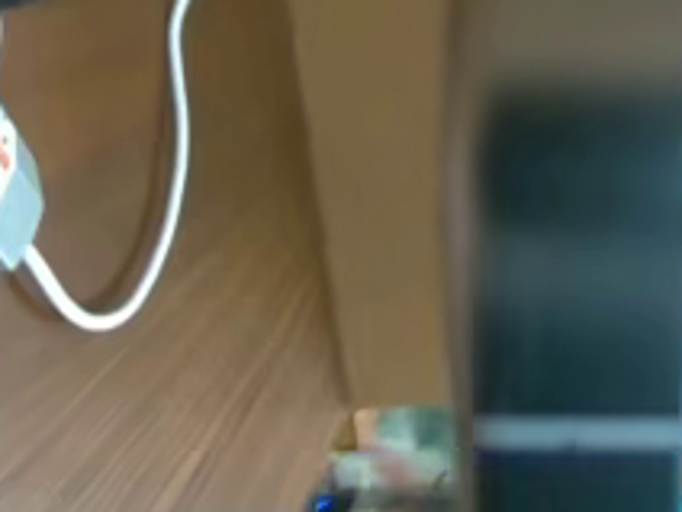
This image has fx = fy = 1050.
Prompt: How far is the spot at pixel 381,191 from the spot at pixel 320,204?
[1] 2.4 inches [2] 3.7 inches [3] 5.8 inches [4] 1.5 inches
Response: 1

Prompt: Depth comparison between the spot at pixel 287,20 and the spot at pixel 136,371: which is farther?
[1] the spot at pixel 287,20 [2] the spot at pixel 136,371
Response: 1

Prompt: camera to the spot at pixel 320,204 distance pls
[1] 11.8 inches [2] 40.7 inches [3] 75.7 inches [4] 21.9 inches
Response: 2

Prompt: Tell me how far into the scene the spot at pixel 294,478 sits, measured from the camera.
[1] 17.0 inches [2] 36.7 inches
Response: 2

